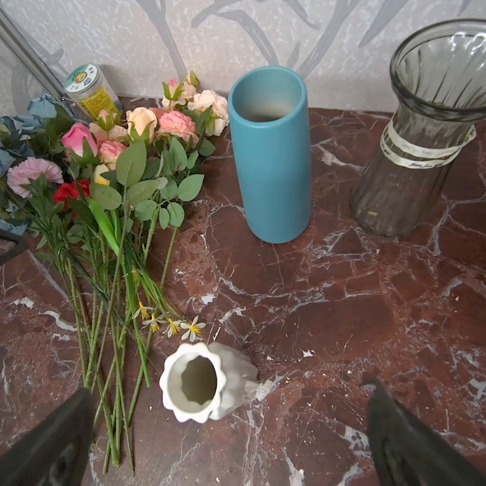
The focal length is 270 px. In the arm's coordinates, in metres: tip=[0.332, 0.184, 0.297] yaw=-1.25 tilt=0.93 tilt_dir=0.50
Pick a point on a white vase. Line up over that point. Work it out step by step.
White vase: at (192, 368)
Going straight down, the gripper lands at: (282, 389)
Error right in the image ≈ -0.065 m
Error up in the image ≈ 0.016 m
Image right, in the arm's axes = (cos(yaw), sin(yaw)) = (cos(-1.25), sin(-1.25)) = (0.315, -0.949)
Image up, in the arm's axes = (-sin(yaw), cos(yaw)) = (0.949, 0.315)
Move = error right · image right + error up · image up = -0.065 · (0.315, -0.949) + 0.016 · (0.949, 0.315) = (-0.005, 0.067) m
Target = tip + move = (0.332, 0.184) + (-0.005, 0.067) = (0.327, 0.251) m
Distance to move = √((-0.005)² + 0.067²) = 0.067 m
Lined up before the move (within 0.02 m)? 0.067 ≥ 0.02, so no
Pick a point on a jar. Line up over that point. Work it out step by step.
Jar: at (465, 66)
Going straight down, the gripper lands at: (282, 389)
Error right in the image ≈ 0.191 m
Error up in the image ≈ 0.244 m
Image right, in the arm's axes = (cos(yaw), sin(yaw)) = (cos(-1.25), sin(-1.25)) = (0.315, -0.949)
Image up, in the arm's axes = (-sin(yaw), cos(yaw)) = (0.949, 0.315)
Move = error right · image right + error up · image up = 0.191 · (0.315, -0.949) + 0.244 · (0.949, 0.315) = (0.292, -0.104) m
Target = tip + move = (0.332, 0.184) + (0.292, -0.104) = (0.624, 0.080) m
Distance to move = √(0.292² + (-0.104)²) = 0.310 m
Lined up before the move (within 0.02 m)? 0.310 ≥ 0.02, so no
